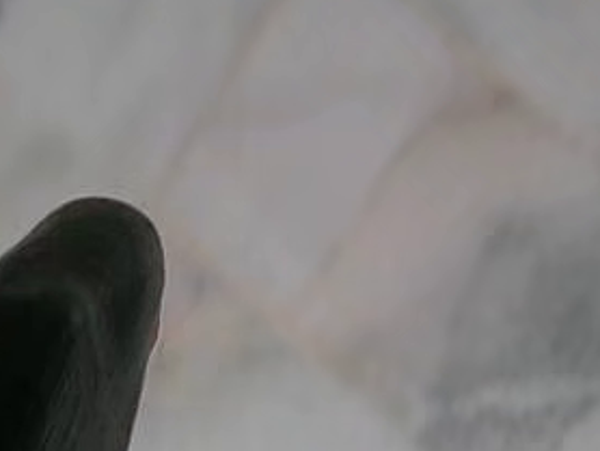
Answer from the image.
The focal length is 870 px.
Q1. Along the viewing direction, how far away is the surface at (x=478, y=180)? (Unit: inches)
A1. Maybe 24.3 in.

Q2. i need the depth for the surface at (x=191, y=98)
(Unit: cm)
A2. Around 65.8 cm.

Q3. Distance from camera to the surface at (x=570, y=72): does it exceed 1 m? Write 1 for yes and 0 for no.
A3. 0

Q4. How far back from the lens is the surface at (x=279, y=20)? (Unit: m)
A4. The depth is 0.644 m.

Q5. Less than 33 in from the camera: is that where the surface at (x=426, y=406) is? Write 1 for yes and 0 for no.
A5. 1

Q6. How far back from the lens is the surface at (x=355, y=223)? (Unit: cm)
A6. 63.7 cm from the camera.

